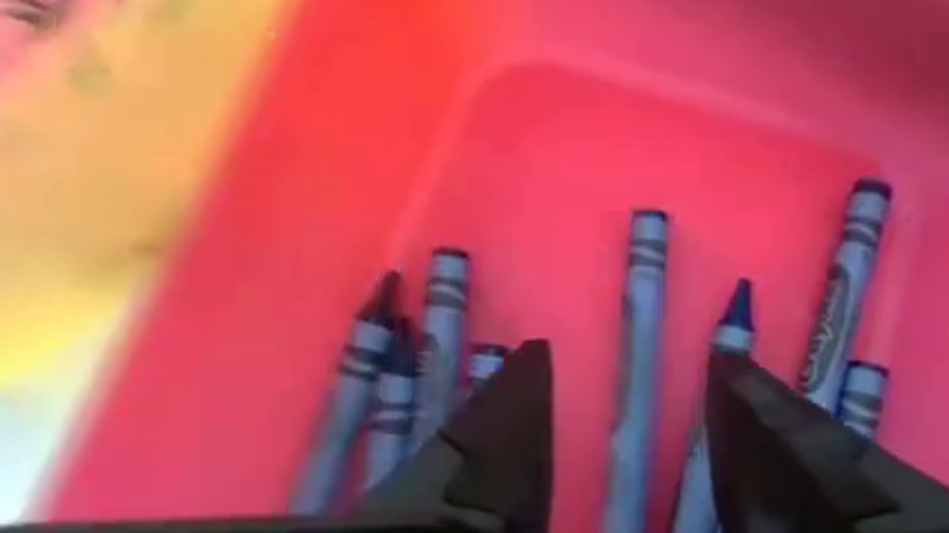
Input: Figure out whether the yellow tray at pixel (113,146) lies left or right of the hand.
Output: left
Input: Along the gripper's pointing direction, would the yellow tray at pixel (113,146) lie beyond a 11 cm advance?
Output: no
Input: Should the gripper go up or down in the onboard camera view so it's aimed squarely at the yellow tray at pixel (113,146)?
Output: up
